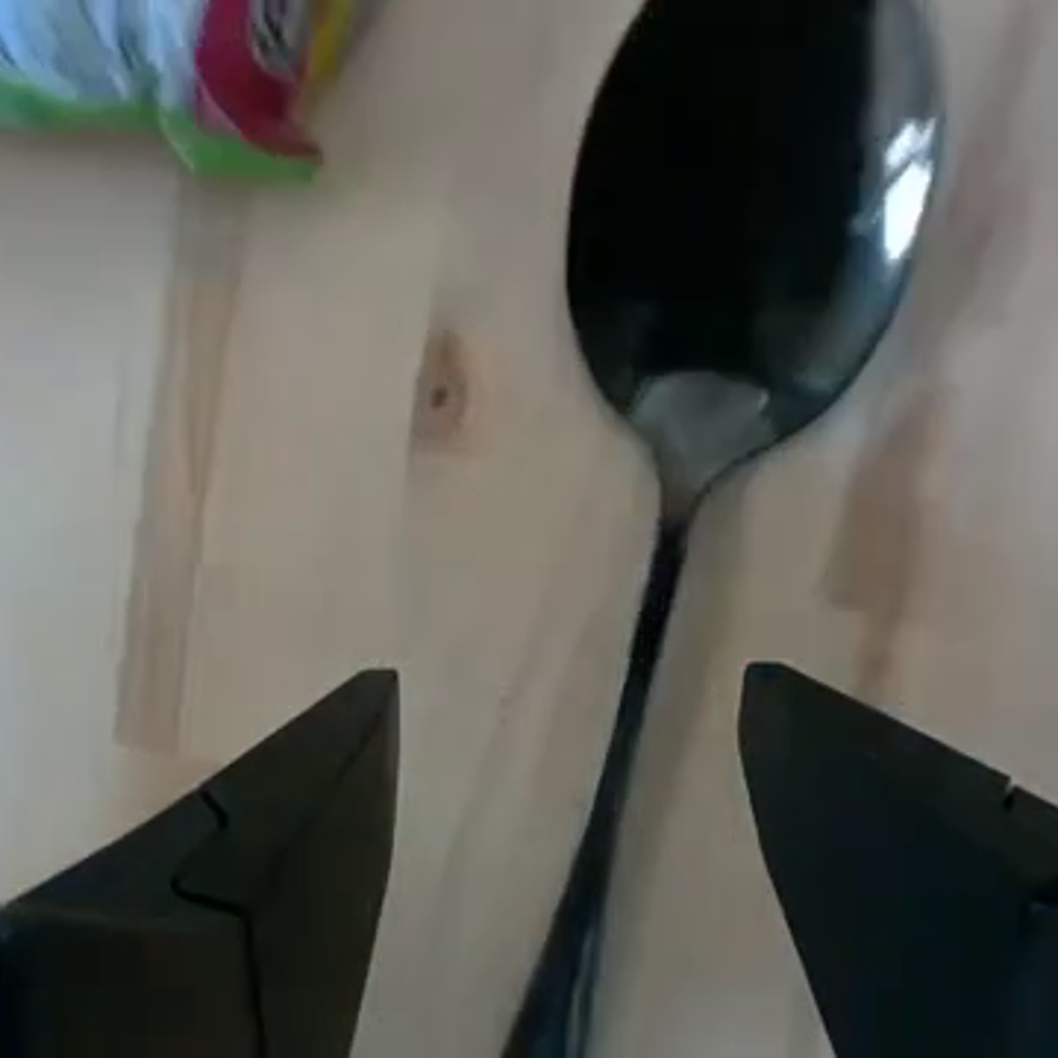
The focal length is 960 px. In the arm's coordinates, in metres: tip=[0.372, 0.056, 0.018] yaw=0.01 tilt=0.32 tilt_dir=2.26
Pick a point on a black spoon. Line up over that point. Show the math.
Black spoon: pixel (727, 268)
Where the gripper would land: (600, 641)
Error right in the picture ≈ 0.017 m
Error up in the picture ≈ 0.053 m
Picture right, in the arm's axes = (cos(yaw), sin(yaw)) = (cos(0.01), sin(0.01)) = (1.000, 0.010)
Picture up, in the arm's axes = (-sin(yaw), cos(yaw)) = (-0.010, 1.000)
Move = error right * picture right + error up * picture up = 0.017 * (1.000, 0.010) + 0.053 * (-0.010, 1.000) = (0.016, 0.053) m
New position = tip + move = (0.372, 0.056) + (0.016, 0.053) = (0.388, 0.109) m
Distance to move = sqrt(0.016^2 + 0.053^2) = 0.055 m
Lined up before moving (within 0.02 m)? 0.055 >= 0.02, so no
